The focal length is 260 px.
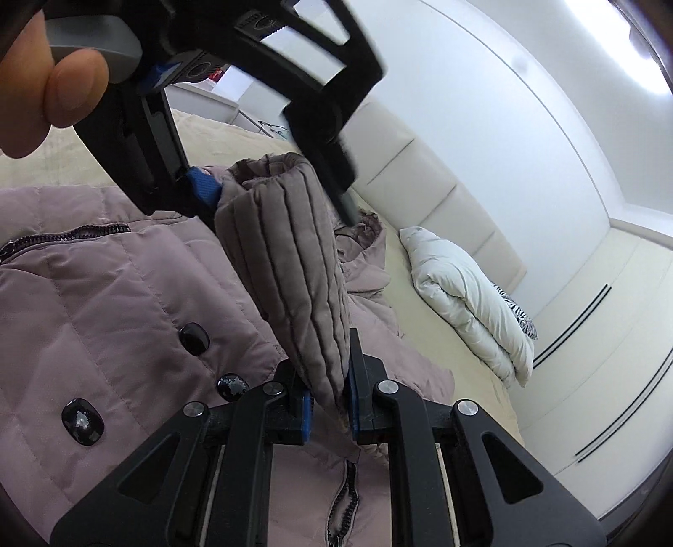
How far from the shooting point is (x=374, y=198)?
5.962 ft

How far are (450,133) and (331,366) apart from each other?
224.8cm

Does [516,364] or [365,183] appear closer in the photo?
[516,364]

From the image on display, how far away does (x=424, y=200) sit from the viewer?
70.69 inches

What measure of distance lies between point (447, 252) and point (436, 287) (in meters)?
0.245

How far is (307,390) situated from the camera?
7.8 centimetres

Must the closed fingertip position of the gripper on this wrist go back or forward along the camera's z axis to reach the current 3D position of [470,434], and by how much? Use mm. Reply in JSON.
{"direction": "back", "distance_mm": 77}

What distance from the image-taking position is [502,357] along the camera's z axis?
118.7cm

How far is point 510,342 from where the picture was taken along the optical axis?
1.172 metres

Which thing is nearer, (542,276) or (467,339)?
(467,339)

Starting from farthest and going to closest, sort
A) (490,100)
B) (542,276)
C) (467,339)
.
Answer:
(542,276) → (490,100) → (467,339)

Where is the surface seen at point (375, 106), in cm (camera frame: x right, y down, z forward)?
(33.4, -127.2, 164.7)

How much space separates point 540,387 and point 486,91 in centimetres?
244.4

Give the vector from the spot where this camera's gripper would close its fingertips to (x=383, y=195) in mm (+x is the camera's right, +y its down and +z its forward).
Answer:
(381, -620, 1677)

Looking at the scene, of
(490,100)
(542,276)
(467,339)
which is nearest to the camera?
(467,339)

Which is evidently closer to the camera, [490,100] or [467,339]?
[467,339]

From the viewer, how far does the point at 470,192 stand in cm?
184.7

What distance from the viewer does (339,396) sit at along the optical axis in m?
0.082

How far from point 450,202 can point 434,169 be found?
0.903 ft

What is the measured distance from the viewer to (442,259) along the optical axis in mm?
1125

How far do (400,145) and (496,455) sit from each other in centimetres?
198.3

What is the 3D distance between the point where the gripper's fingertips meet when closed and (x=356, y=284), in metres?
0.434

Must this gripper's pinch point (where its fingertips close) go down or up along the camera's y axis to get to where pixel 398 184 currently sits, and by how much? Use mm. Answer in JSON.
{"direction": "up", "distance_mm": 698}

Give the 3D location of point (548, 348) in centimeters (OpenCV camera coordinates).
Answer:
(178.8, 59.9, 152.5)

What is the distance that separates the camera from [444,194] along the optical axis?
1784mm

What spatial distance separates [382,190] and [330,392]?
6.152ft

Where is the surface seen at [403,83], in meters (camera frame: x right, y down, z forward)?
(0.596, -1.576, 1.658)
